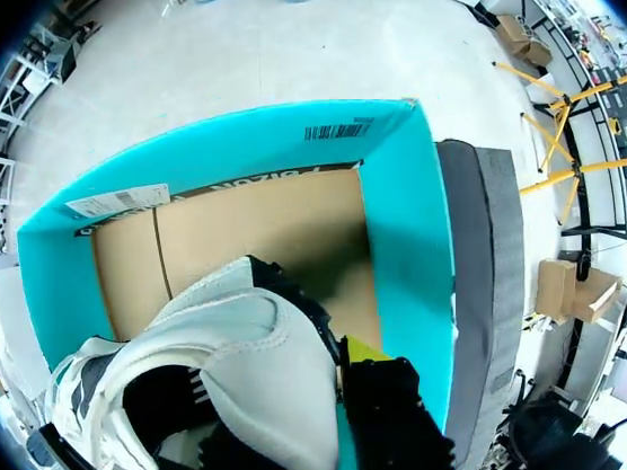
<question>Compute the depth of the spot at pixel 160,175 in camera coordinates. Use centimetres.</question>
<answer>Roughly 15.3cm.</answer>
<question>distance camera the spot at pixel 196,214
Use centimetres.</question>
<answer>Roughly 25.3cm.</answer>
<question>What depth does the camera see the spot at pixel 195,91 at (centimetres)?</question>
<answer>Roughly 25.1cm.</answer>
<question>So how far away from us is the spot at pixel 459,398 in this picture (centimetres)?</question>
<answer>Roughly 28.2cm.</answer>
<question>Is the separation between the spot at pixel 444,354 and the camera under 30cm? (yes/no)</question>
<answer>Yes.</answer>
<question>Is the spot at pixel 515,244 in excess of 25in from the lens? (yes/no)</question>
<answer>No.</answer>
